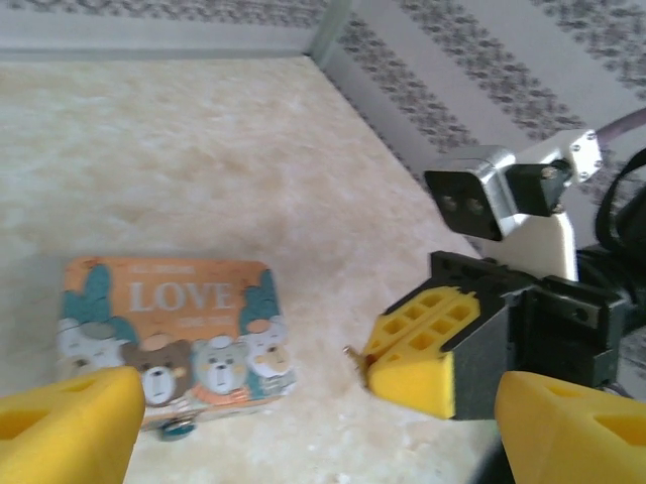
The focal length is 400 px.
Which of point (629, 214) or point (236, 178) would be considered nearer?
point (629, 214)

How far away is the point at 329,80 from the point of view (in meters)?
0.885

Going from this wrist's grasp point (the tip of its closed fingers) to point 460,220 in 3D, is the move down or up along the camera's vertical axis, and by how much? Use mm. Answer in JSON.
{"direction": "up", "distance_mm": 47}

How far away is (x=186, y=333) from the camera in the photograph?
12.48 inches

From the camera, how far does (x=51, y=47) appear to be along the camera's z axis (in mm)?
525

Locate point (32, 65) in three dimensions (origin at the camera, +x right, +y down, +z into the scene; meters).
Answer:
(-0.350, -0.223, 0.484)

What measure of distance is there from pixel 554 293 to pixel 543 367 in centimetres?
3.7

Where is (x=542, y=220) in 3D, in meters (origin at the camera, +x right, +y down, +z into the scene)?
(0.107, -0.012, 0.187)

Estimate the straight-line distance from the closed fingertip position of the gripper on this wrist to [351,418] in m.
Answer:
0.362

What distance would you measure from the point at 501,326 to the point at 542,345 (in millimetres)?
31

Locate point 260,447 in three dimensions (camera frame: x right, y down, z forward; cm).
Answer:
(-5.1, 18.7, 36.5)

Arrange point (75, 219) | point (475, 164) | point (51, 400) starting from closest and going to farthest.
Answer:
point (51, 400) < point (475, 164) < point (75, 219)

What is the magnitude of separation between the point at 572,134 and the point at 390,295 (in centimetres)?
39.3

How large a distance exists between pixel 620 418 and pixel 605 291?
126mm

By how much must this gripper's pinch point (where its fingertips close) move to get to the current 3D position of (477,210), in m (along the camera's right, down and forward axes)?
(0.077, -0.051, 0.096)

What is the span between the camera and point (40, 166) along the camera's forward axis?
41.6 cm

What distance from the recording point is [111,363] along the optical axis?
0.920ft

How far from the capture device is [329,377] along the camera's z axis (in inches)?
17.18

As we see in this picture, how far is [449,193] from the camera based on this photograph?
0.199 meters

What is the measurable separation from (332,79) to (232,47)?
246 millimetres

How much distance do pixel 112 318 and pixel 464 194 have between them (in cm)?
26.2

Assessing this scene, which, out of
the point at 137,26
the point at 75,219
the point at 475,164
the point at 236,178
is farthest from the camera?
the point at 137,26

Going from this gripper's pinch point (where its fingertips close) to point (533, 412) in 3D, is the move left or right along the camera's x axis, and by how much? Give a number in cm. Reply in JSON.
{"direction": "right", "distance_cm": 4.3}

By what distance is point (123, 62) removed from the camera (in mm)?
561

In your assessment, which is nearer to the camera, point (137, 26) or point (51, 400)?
point (51, 400)

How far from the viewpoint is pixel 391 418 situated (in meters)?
0.442

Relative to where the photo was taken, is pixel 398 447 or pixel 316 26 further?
pixel 316 26
